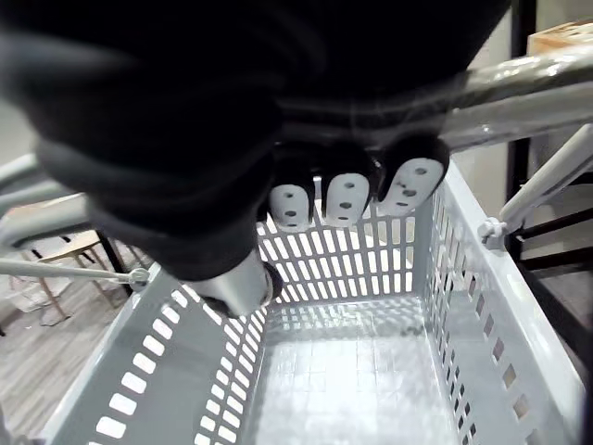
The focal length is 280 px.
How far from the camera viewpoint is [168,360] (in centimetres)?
22.6

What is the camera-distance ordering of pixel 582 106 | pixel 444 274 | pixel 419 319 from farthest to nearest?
pixel 419 319 → pixel 444 274 → pixel 582 106

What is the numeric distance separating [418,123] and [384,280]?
0.318 m

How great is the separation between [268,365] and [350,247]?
177mm

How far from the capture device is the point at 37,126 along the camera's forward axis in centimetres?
4.9

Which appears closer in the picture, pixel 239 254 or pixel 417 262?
pixel 239 254

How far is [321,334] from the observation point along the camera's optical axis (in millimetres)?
353

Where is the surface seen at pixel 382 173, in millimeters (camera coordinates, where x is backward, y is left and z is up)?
(-78, -26, 17)

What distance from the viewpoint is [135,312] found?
0.673 ft

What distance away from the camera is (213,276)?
0.075 m

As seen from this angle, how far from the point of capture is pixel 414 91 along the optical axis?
61mm

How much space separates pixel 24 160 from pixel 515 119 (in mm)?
124

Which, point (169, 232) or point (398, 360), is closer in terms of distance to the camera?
point (169, 232)

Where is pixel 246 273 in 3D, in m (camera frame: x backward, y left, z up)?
(-0.082, 0.013, -0.012)

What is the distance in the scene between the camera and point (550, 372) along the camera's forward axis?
87mm

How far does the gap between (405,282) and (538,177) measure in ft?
0.790

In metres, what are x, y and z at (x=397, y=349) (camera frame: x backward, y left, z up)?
(-0.318, -0.123, -0.133)

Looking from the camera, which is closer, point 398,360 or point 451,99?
point 451,99

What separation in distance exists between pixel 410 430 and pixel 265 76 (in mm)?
325

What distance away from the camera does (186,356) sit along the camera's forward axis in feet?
0.805

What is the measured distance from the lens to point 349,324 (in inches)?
13.87

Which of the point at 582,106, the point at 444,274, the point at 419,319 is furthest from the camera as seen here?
the point at 419,319

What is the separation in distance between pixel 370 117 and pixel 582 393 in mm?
103
